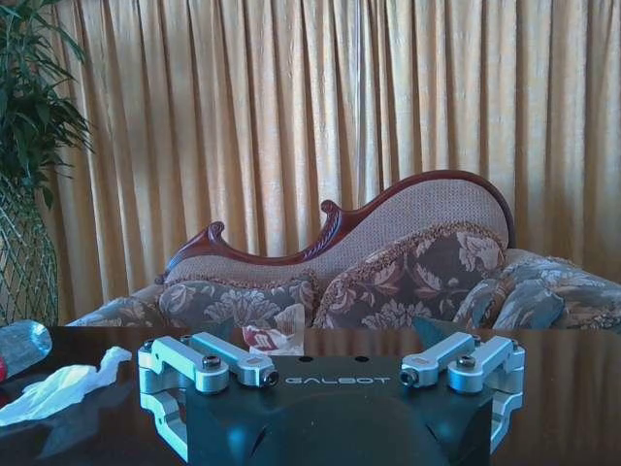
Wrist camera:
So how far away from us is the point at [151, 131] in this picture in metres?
Around 2.41 meters.
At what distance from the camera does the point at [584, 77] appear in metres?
Around 2.03 meters.
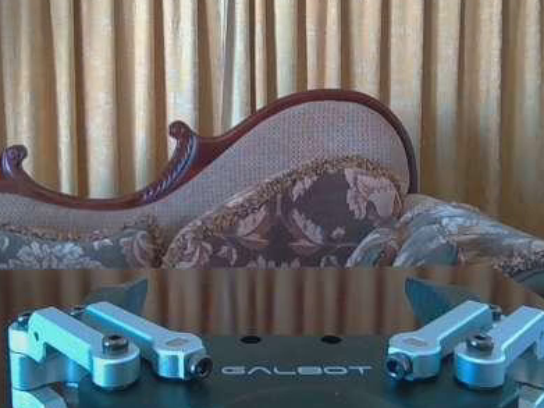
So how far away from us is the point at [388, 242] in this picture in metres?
Around 1.34 meters.
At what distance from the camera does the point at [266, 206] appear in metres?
Around 1.61 meters.
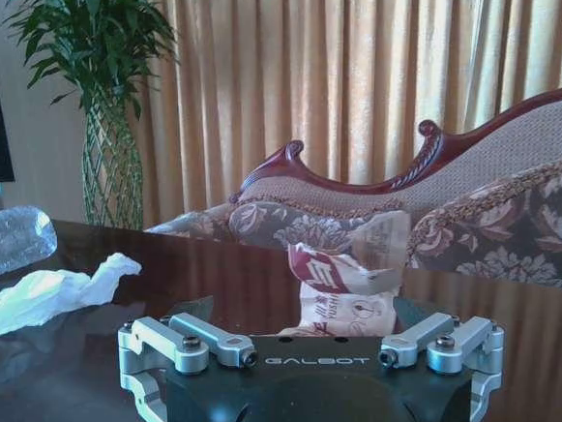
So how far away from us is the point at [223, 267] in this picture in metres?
Around 0.41 meters.
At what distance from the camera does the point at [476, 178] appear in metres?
Around 1.34 meters.
